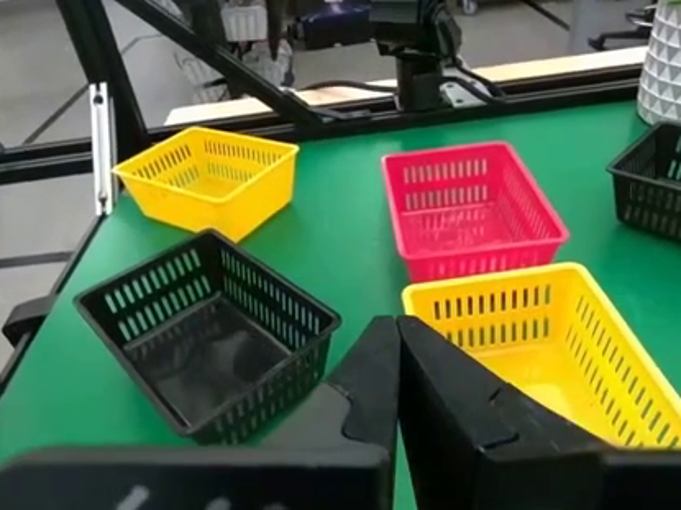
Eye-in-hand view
Relative to the camera, the spot at pixel (281, 99) sits at a depth of 0.601 m.
The range from the camera to the spot at pixel (155, 309) is 0.388 m.
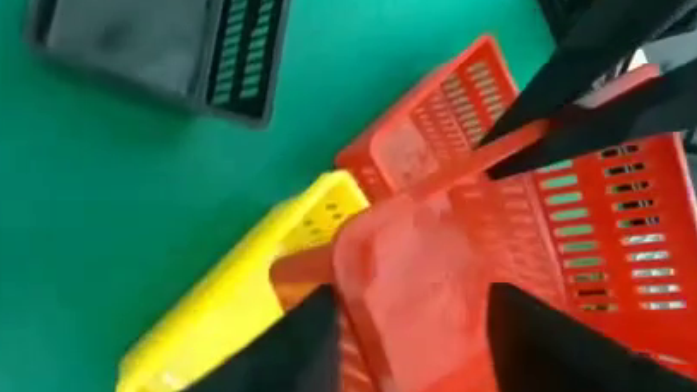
Relative to the camera, the spot at pixel (93, 105) sits at a depth of 0.270 m.
The range from the camera to the spot at pixel (196, 300) is 0.261 m.
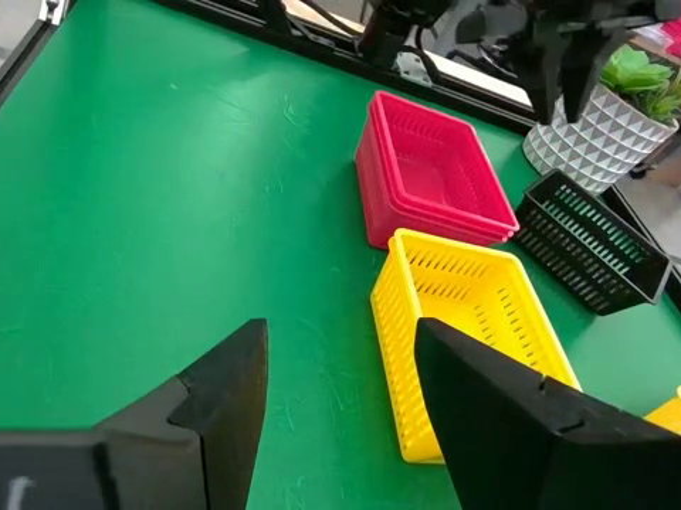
Relative to the camera, the spot at pixel (392, 437) sits at a depth of 0.287 m.
The range from the camera to the spot at pixel (227, 102) is 0.435 m.
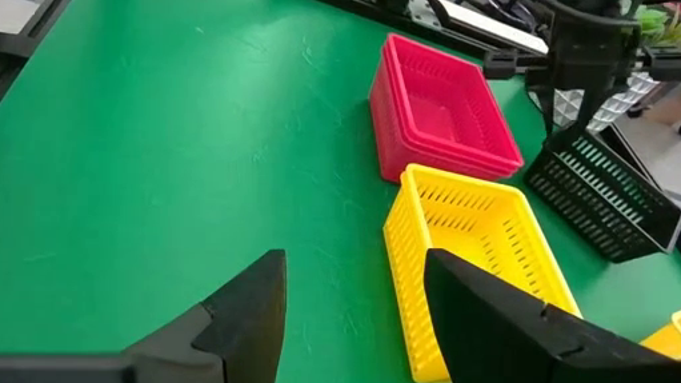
Relative to the camera, the spot at pixel (292, 378) sits at a depth of 0.248 m.
The range from the camera to the spot at pixel (337, 323) is 0.283 m.
